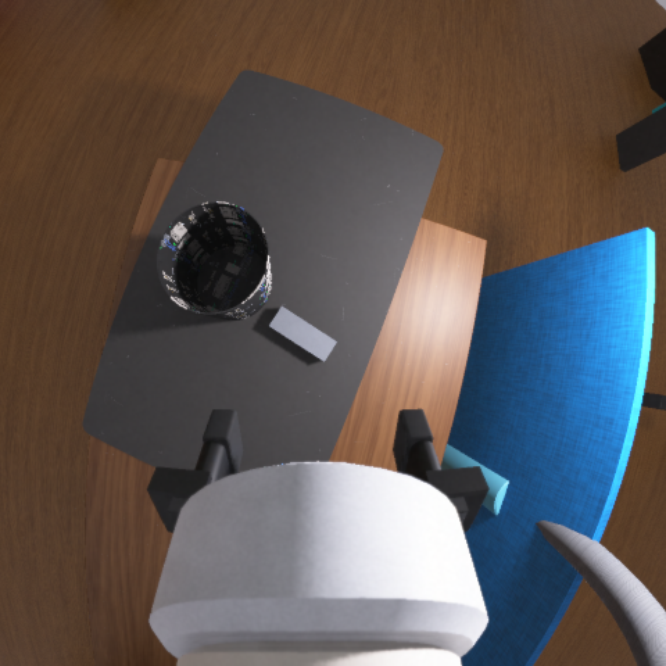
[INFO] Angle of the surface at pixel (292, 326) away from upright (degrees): 90 degrees
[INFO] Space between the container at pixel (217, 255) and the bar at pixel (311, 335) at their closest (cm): 2.3cm
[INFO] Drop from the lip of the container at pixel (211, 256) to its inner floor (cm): 16.9cm
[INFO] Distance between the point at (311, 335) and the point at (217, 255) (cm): 17.8cm
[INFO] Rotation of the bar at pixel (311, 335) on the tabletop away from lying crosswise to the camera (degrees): 33 degrees
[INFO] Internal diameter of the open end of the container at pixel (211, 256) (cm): 11.2cm
